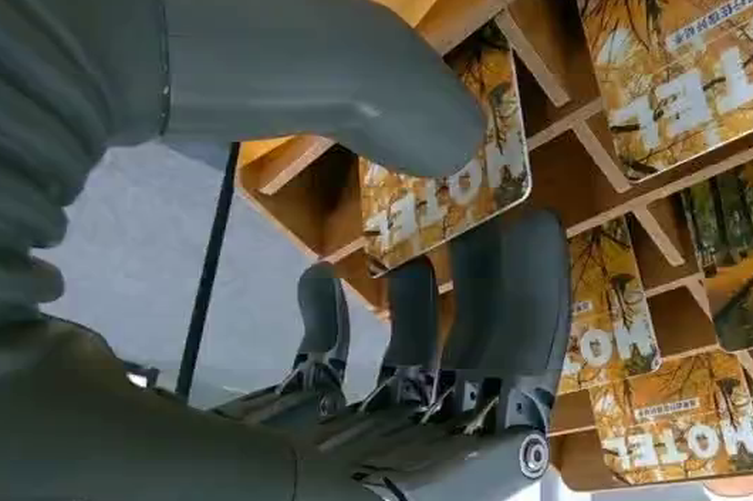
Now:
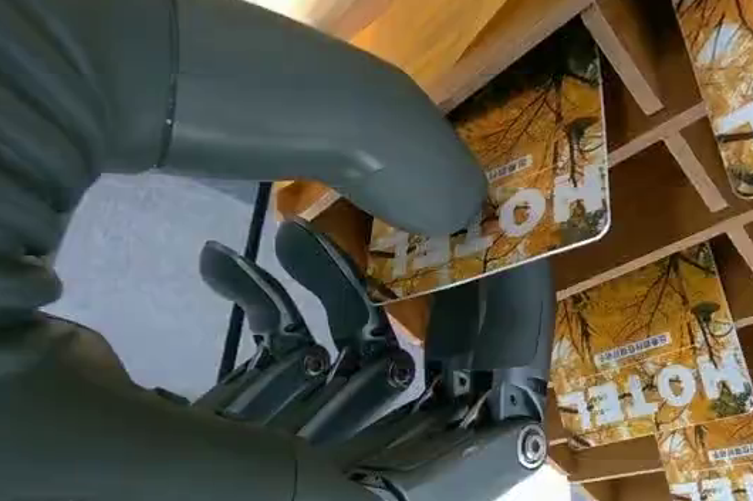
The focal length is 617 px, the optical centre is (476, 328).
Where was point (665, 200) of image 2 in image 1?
[585, 181]
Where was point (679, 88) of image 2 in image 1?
[584, 84]
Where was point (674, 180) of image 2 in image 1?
[587, 164]
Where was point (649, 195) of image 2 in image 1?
[571, 176]
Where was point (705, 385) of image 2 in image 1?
[619, 347]
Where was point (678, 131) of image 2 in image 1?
[584, 121]
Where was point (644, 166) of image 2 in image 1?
[561, 151]
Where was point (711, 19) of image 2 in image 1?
[608, 24]
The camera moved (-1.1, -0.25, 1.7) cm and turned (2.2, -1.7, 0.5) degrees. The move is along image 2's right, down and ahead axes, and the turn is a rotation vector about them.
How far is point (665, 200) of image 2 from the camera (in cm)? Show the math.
In image 1: (585, 181)
Lens distortion: small
With the camera's turn undone = (585, 181) rotated by (-2.2, 1.7, -0.5) degrees = (602, 204)
Shift in x = 602 - 665 = -63 px
Pixels from centre = 602 - 476 = 126 px
Depth = (focal length · move right - pixels from centre · move ahead) / shift = (617 · (-1.1) - 126 · 1.7) / (-63) = (-678.7 - 214.2) / (-63) = -892.9 / (-63) = 14.2 cm
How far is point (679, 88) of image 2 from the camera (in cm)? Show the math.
In image 1: (584, 84)
Lens distortion: small
With the camera's turn undone = (584, 84) rotated by (-2.2, 1.7, -0.5) degrees = (599, 109)
Shift in x = 599 - 679 = -80 px
Pixels from centre = 599 - 476 = 123 px
Depth = (focal length · move right - pixels from centre · move ahead) / shift = (617 · (-1.1) - 123 · 1.7) / (-80) = (-678.7 - 209.1) / (-80) = -887.8 / (-80) = 11.1 cm
